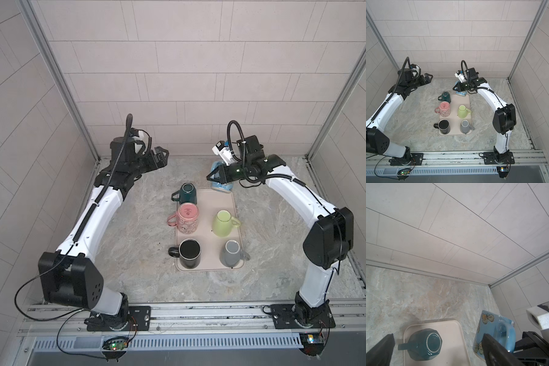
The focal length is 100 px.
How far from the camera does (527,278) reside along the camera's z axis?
2.604 ft

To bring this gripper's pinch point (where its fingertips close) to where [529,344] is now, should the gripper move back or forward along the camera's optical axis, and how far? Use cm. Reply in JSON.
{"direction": "forward", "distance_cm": 14.7}

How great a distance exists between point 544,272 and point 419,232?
772 millimetres

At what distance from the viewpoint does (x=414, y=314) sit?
38.0cm

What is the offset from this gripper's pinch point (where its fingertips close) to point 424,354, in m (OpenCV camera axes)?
(-0.071, 0.147, 0.164)

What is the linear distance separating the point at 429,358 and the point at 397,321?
0.534ft

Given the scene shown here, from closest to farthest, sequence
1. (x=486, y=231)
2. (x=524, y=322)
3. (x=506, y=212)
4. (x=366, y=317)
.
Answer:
1. (x=366, y=317)
2. (x=506, y=212)
3. (x=486, y=231)
4. (x=524, y=322)

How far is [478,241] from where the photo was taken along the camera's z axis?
0.506 metres

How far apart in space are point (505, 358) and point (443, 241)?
0.421 metres

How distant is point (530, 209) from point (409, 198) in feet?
1.412

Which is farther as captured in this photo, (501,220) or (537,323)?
(501,220)

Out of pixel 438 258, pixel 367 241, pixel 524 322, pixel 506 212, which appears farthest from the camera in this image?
pixel 524 322

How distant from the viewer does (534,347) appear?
226 millimetres

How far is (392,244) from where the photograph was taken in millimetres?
368

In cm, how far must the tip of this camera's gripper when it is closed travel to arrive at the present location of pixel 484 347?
4.2

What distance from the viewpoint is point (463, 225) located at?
40.8cm

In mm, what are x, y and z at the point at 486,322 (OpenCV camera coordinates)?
(76, 124, 293)

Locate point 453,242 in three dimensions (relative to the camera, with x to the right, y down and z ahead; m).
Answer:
(-0.021, -0.130, 0.461)

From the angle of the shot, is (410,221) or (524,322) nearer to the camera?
(410,221)

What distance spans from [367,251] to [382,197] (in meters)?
0.209

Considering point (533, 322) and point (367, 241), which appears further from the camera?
point (367, 241)

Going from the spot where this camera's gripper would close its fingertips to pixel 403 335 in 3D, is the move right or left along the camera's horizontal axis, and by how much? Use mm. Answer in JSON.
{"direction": "left", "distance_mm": 165}

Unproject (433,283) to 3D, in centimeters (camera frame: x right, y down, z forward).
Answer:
(-13.3, 4.4, 52.5)

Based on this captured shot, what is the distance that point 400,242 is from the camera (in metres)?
0.372

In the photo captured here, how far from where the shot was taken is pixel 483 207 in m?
0.380

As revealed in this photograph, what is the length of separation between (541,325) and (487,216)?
0.352 metres

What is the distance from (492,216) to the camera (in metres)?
0.421
